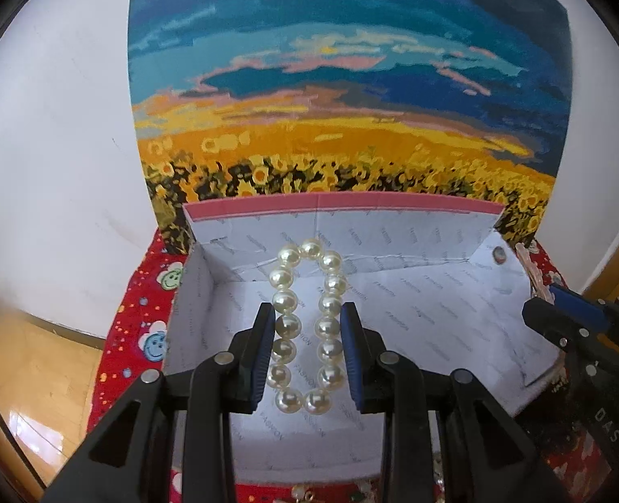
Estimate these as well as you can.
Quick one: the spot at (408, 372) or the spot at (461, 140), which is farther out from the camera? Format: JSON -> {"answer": "spot at (461, 140)"}
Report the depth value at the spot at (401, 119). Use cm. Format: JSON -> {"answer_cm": 17.5}
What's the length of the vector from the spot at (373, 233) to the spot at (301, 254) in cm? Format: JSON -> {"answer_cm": 8.5}
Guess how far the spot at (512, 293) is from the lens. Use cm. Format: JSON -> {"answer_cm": 17.8}
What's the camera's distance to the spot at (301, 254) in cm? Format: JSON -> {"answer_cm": 13.7}
